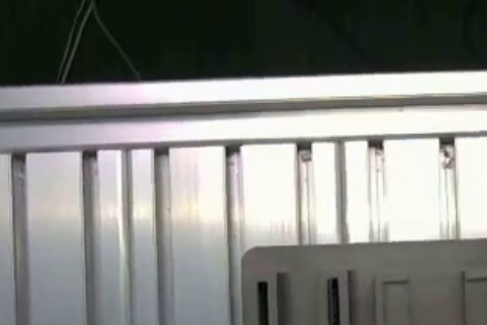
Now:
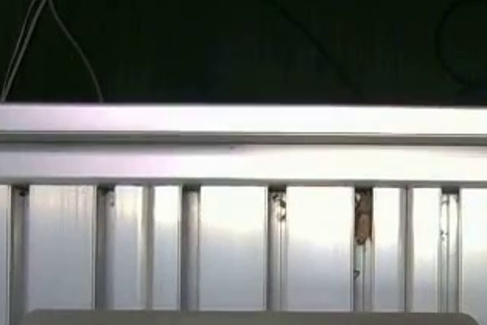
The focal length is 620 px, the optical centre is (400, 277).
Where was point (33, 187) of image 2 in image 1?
[244, 147]
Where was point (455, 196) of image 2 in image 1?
out of view
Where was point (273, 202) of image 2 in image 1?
[440, 153]
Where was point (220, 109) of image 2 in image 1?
[396, 77]
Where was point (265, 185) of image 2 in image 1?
[437, 138]
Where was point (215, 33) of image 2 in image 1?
[254, 33]
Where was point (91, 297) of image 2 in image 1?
[295, 236]
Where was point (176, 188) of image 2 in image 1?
[363, 144]
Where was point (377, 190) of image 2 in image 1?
out of view
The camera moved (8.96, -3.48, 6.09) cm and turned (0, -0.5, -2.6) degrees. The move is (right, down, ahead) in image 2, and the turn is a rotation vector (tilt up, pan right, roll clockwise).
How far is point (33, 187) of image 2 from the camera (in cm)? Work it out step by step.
Same point in image 1: (244, 147)
Lens distortion: too large to triangulate
Depth by eye ~ 28.5 cm
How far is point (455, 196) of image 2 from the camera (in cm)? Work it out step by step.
Same point in image 1: out of view, so can't triangulate
Depth by eye ~ 28.9 cm
